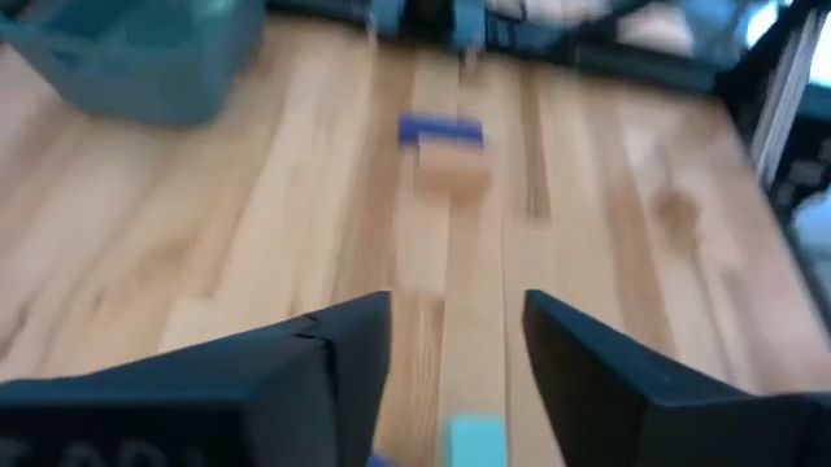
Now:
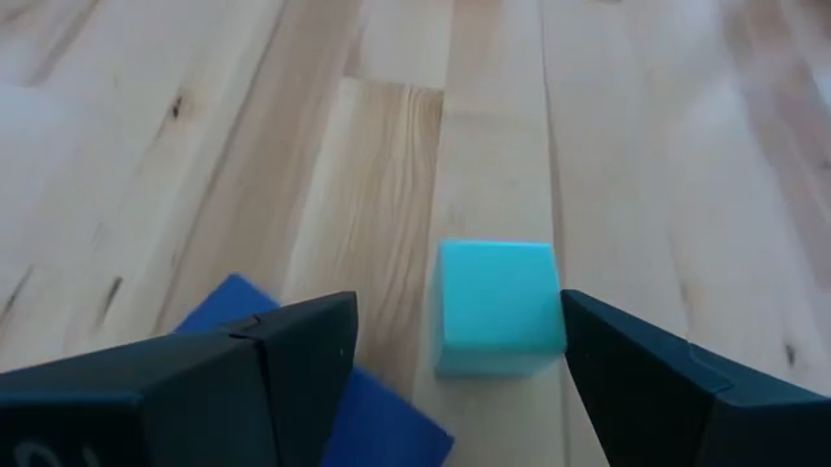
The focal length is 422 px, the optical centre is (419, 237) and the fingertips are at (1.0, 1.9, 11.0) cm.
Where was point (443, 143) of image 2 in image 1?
[445, 336]
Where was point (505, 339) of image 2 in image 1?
out of view
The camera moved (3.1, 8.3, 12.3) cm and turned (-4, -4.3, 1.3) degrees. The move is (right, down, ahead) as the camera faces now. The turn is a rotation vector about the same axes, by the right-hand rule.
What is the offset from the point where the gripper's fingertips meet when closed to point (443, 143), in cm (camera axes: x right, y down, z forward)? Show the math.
In image 1: (445, 336)
Lens distortion: small
With the camera's turn undone = (445, 336) rotated by (4, 4.3, -1.3) degrees = (478, 305)
Disparity in y = 305 - 143 = 162 px
Pixels from centre = 305 - 237 = 68 px
Depth = (focal length × move down - pixels from centre × move ahead) / disparity = (422 × 8.3 - 68 × 12.3) / 162 = (3502.6 - 836.4) / 162 = 2666.2 / 162 = 16.5 cm
Right of the camera = (x - centre x) × depth / focal length = (443 - 419) × 16.5 / 422 = 0.9 cm
Down from the camera = (y - centre y) × depth / focal length = (143 - 237) × 16.5 / 422 = -3.7 cm
From the fingertips = (right, down, depth) - fingertips = (0.9, -3.7, 16.5) - (1.0, 1.9, 11.0) = (-0.1, -5.6, 5.5) cm
Between the fingers? no
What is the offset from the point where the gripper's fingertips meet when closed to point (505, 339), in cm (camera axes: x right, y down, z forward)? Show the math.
In image 1: out of view, so can't triangulate
Depth by eye ≈ 10.1 cm
Right of the camera = (x - centre x) × depth / focal length = (505 - 419) × 10.1 / 422 = 2.1 cm
Down from the camera = (y - centre y) × depth / focal length = (339 - 237) × 10.1 / 422 = 2.4 cm
From the fingertips = (right, down, depth) - fingertips = (2.1, 2.4, 10.1) - (1.0, 1.9, 11.0) = (1.1, 0.5, -0.9) cm
Between the fingers? yes
